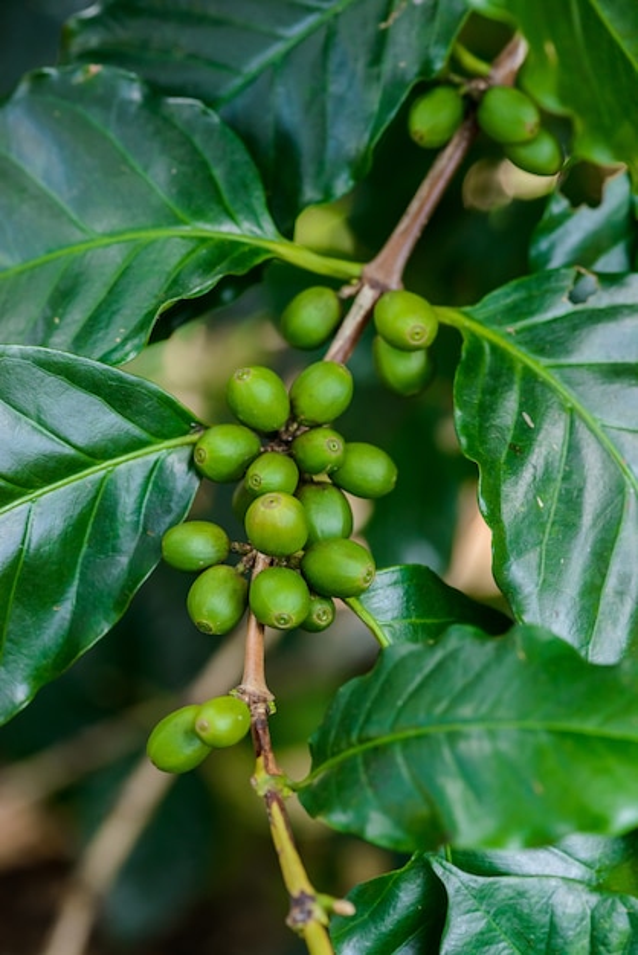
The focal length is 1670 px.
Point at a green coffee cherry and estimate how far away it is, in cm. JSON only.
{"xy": [338, 568], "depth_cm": 32.6}
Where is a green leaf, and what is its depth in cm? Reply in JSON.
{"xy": [418, 607], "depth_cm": 34.8}
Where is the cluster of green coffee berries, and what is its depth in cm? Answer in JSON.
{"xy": [281, 502], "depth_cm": 31.9}
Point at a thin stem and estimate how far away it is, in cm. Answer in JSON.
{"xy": [417, 214], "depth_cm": 39.8}
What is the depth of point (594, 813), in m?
0.276
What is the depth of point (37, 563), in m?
0.335
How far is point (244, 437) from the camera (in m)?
0.338
